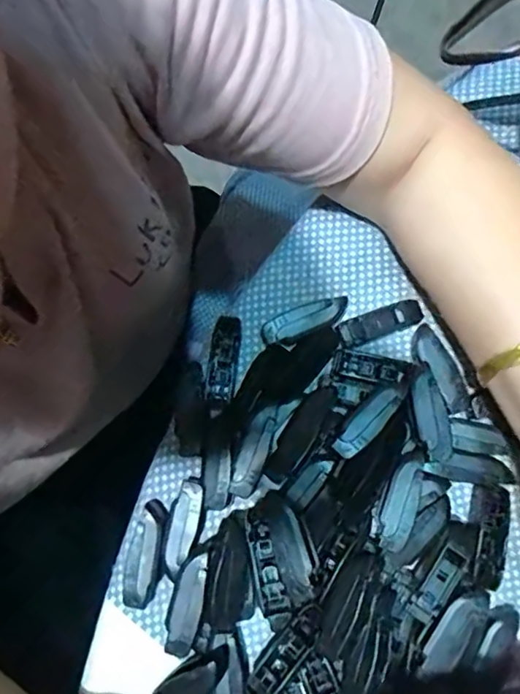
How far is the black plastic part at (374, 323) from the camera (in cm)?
33.2
